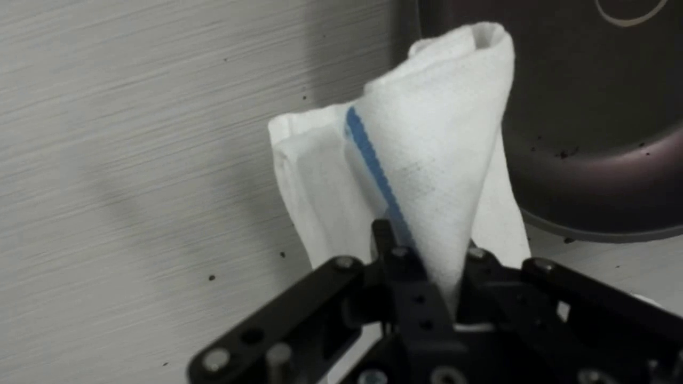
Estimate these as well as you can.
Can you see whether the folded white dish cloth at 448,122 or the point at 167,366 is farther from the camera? the point at 167,366
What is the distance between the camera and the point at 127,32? 21.5 cm
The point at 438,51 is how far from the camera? 14.5 cm
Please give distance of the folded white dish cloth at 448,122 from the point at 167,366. 28.8 cm
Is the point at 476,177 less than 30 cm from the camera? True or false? true
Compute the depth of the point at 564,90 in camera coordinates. 24.4 cm
